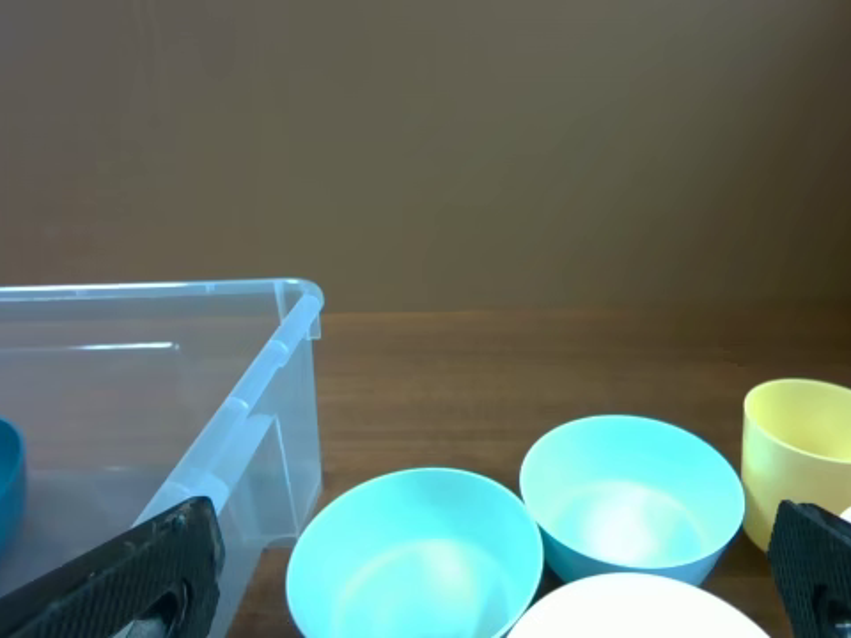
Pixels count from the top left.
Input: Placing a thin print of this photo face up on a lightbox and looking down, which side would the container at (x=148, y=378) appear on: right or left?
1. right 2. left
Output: 2
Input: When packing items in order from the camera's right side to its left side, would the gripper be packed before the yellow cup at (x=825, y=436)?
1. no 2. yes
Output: 1
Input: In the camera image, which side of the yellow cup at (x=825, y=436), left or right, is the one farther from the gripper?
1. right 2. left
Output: 1
